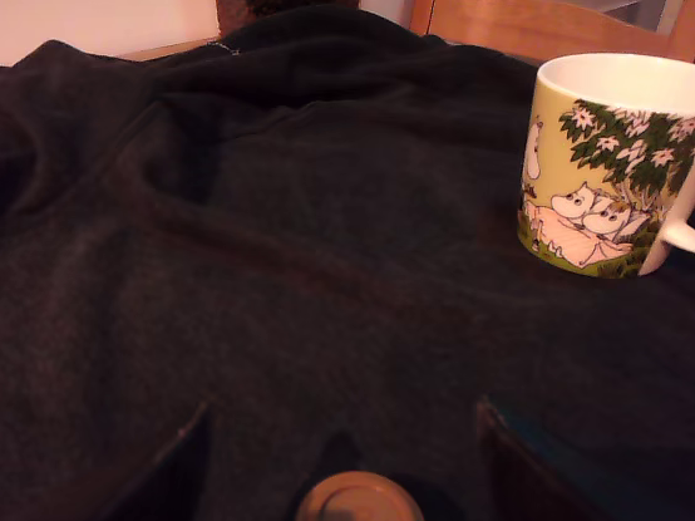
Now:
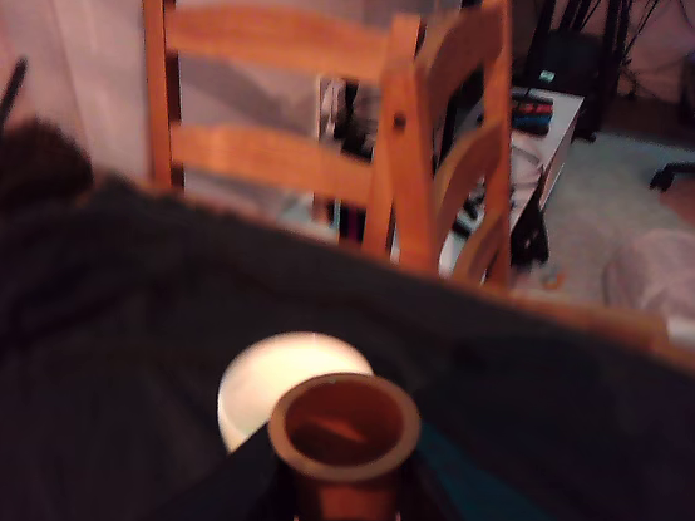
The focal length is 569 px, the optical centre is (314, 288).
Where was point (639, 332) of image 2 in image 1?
out of view
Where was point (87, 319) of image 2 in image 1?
[348, 93]
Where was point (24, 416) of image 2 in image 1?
[288, 134]
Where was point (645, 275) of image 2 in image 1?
out of view
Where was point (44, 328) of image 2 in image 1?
[308, 92]
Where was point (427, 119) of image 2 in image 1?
out of view
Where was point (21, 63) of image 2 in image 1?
out of view
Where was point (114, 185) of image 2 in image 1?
hidden
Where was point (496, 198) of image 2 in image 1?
out of view
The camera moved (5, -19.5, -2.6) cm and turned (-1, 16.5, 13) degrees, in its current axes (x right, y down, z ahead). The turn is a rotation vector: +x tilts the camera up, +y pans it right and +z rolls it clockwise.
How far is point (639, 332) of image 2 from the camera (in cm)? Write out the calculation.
In image 1: out of view, so can't triangulate
Depth by eye ≈ 57.7 cm
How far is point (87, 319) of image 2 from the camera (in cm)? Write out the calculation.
In image 1: (348, 93)
Lens distortion: small
Corrected for the turn = (348, 93) rotated by (1, -16.5, -13) degrees = (134, 91)
Shift in y = 91 − 319 = -228 px
Pixels from centre = 91 − 288 = -197 px
Depth = (focal length × move down − pixels from centre × move ahead) ÷ shift = (569 × (-19.5) − (-197) × (-2.6)) ÷ (-228) = (-11095.5 − 512.2) ÷ (-228) = -11607.7 ÷ (-228) = 50.9 cm
